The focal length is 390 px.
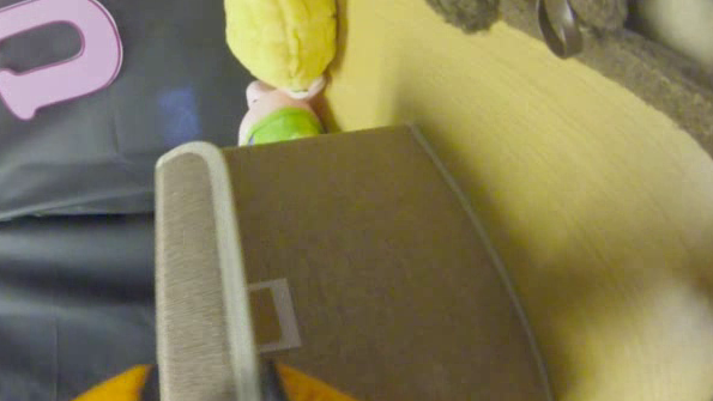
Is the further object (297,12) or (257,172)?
(297,12)

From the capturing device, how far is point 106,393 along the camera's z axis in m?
0.10

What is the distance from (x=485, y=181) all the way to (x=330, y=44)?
0.23 m

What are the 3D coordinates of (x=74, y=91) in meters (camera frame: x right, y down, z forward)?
(-0.533, -0.265, 0.604)

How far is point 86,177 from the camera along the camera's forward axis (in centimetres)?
76.4

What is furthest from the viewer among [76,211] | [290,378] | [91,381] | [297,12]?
[76,211]

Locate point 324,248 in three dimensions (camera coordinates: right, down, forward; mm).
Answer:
(-16, 28, 199)

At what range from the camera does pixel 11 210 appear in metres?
0.74

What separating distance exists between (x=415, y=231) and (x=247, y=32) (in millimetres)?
276

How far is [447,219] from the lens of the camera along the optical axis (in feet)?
0.77

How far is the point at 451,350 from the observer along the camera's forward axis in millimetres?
178

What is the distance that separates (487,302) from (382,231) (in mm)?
74

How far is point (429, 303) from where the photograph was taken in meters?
0.19

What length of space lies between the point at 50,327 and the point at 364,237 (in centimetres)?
84.3

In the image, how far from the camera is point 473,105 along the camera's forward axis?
0.783 ft

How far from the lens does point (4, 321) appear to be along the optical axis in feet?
1.99

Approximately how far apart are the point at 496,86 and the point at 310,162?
5.03 inches

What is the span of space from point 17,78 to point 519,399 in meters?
0.91

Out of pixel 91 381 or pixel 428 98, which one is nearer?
pixel 428 98

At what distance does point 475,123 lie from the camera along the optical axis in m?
0.24

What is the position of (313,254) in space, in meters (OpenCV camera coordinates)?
(-0.021, 0.031, 0.195)

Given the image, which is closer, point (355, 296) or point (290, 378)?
point (290, 378)

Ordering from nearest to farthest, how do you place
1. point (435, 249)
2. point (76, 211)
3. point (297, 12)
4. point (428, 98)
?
point (435, 249) < point (428, 98) < point (297, 12) < point (76, 211)
